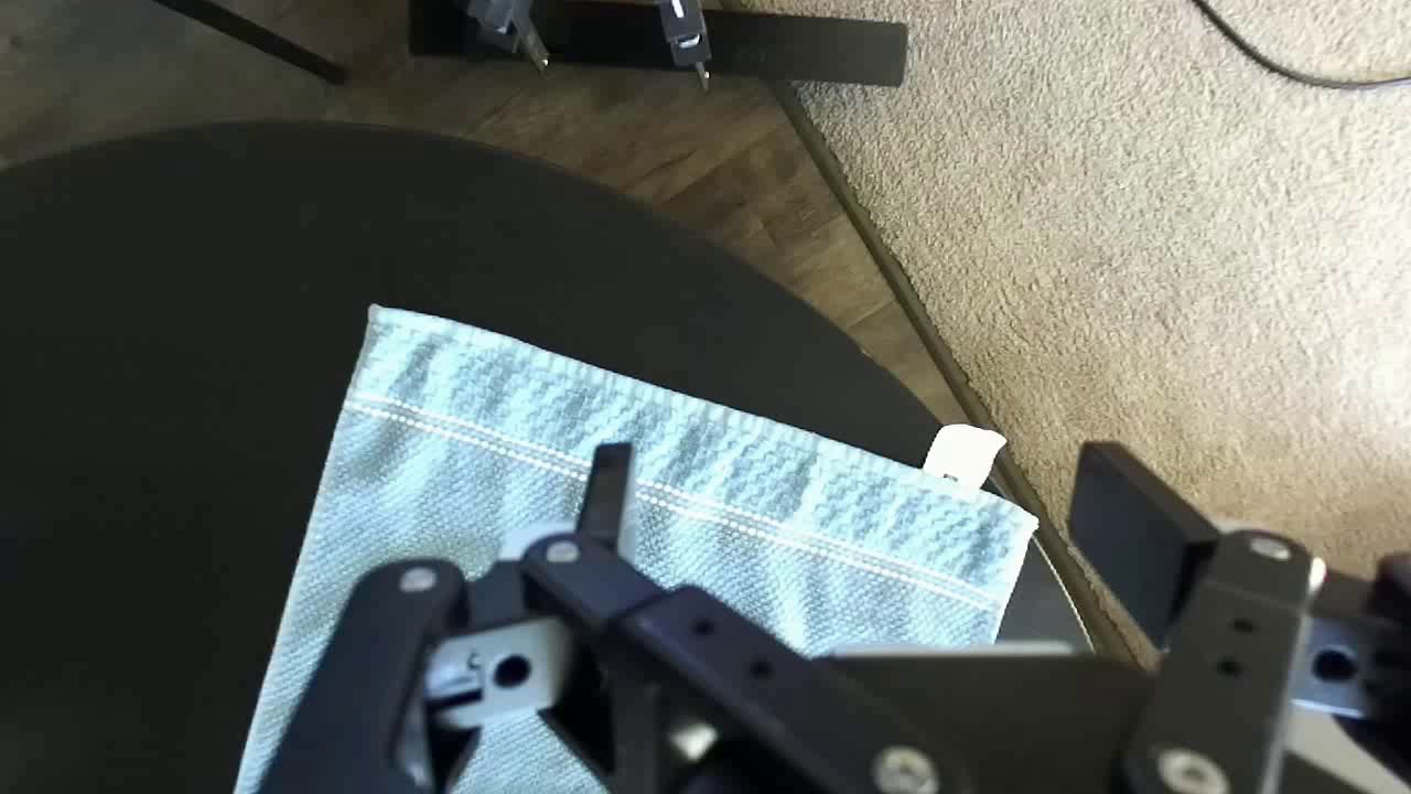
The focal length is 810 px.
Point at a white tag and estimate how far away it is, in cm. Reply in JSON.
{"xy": [962, 454], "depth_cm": 46.5}
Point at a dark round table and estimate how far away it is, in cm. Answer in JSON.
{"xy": [222, 330], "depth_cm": 46.5}
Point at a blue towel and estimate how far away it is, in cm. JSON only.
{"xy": [442, 473], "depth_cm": 47.2}
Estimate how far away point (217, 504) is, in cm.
48.4
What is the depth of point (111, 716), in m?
0.511
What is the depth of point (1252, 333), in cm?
115.6
